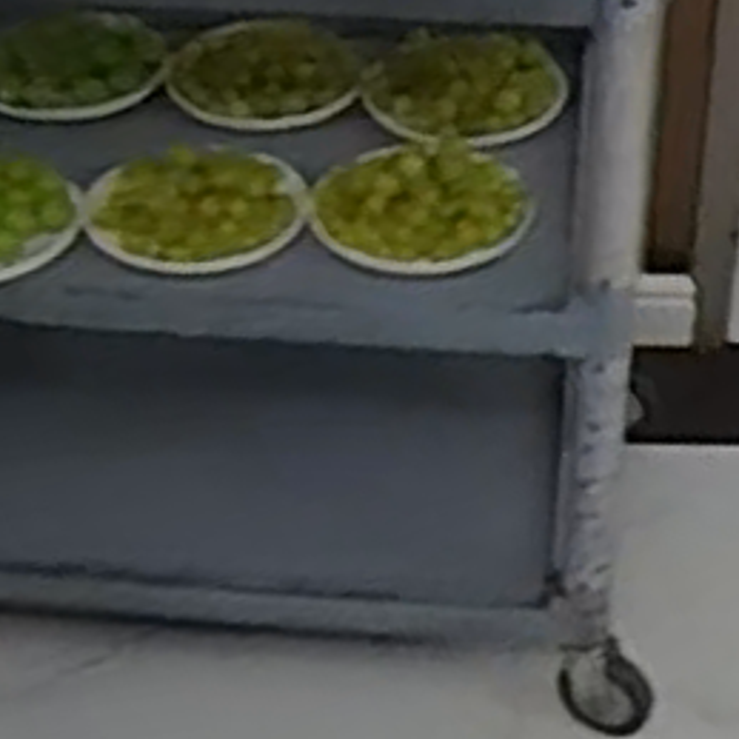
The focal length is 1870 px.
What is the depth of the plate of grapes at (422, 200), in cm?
165.8
